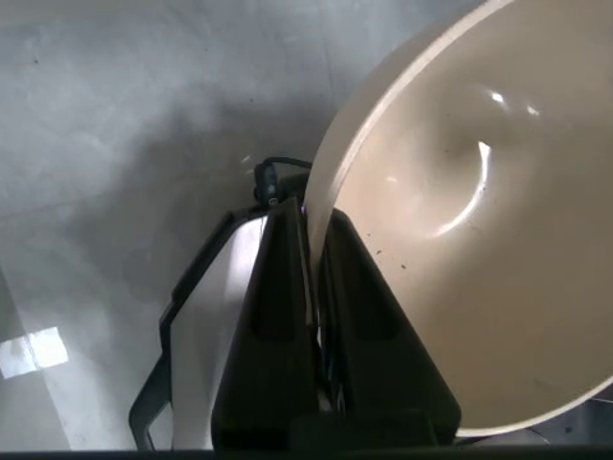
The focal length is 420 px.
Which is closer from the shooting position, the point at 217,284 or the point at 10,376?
the point at 217,284

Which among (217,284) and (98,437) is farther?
(98,437)

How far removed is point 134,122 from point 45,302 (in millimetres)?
318

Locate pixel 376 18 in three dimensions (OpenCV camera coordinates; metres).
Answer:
(0.108, -0.334, 0.664)

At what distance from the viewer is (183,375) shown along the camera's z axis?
0.476 metres

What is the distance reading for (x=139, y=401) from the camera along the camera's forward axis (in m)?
0.489

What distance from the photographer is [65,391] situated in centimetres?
67.8

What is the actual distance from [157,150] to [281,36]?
0.842 ft

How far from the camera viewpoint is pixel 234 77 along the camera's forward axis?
626mm

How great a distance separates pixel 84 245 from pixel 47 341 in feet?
0.581

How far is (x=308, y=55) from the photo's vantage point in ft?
2.130

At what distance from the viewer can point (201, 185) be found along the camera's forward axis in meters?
0.650

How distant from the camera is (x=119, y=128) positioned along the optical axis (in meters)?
0.597

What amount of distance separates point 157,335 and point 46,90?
0.416 m

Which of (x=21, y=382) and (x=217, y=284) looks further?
(x=21, y=382)

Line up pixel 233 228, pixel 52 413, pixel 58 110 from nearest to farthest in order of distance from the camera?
pixel 233 228
pixel 58 110
pixel 52 413

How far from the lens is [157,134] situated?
61.4 cm

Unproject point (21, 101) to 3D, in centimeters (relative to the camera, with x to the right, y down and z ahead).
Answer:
(-40.3, -18.1, 55.4)

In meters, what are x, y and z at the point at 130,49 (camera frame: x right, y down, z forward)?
(-0.253, -0.260, 0.579)

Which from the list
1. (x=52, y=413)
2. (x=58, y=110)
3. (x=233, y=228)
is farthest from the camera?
(x=52, y=413)

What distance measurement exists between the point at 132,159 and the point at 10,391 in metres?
0.383

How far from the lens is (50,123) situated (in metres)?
0.570

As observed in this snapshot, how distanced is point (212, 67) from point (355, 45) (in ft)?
0.752
